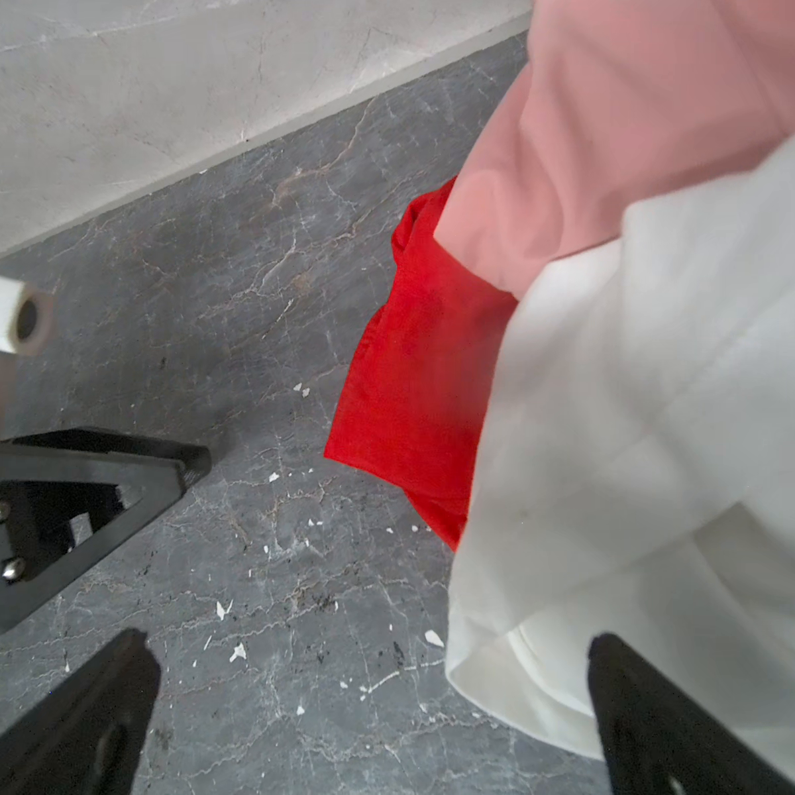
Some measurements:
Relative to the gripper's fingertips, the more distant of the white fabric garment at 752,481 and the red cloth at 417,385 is the red cloth.
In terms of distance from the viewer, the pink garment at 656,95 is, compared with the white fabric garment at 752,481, farther.
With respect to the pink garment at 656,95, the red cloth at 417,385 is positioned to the left in the frame.
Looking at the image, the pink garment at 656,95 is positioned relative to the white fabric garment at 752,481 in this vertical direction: up.
